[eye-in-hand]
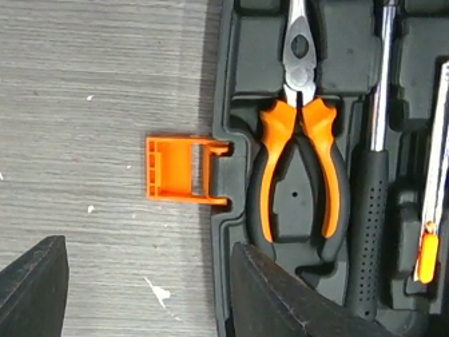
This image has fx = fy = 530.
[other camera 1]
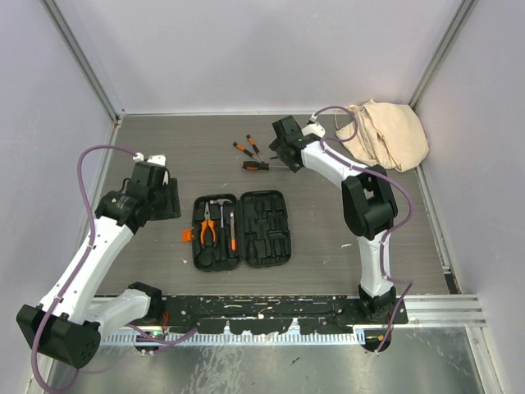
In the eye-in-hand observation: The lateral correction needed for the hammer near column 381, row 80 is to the right.
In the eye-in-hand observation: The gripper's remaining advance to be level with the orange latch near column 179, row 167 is twelve centimetres.
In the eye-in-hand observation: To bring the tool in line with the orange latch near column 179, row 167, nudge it right.
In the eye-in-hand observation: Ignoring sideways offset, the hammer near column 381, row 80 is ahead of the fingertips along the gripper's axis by fourteen centimetres.
